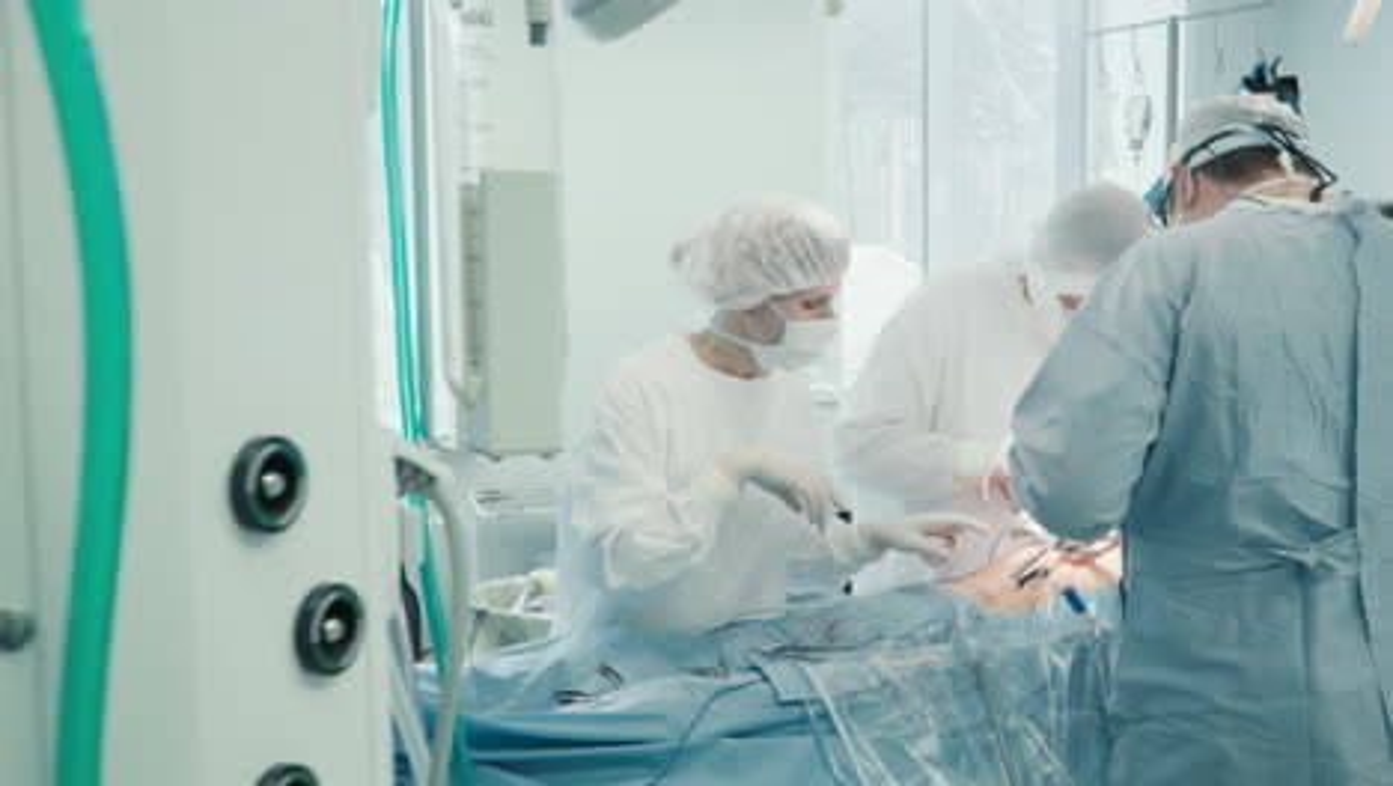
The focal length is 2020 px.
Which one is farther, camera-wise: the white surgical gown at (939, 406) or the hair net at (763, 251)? the white surgical gown
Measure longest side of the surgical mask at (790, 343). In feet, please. 0.6ft
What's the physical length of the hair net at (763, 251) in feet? 0.9ft
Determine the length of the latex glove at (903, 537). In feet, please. 0.8ft
